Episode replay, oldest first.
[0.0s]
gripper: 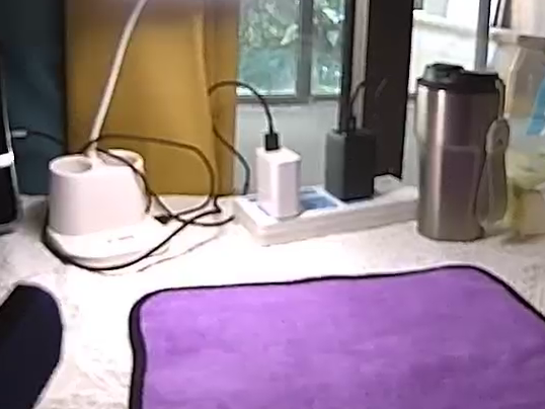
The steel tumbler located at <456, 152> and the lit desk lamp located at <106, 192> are 32.3 centimetres apart.
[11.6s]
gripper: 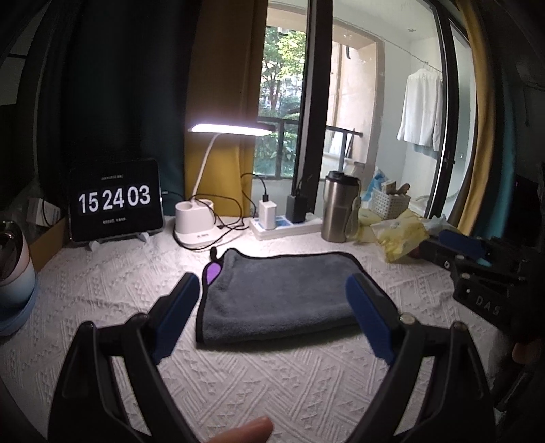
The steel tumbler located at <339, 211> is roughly 6.7 centimetres across.
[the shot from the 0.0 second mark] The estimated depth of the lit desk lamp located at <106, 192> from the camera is 54.1 centimetres.
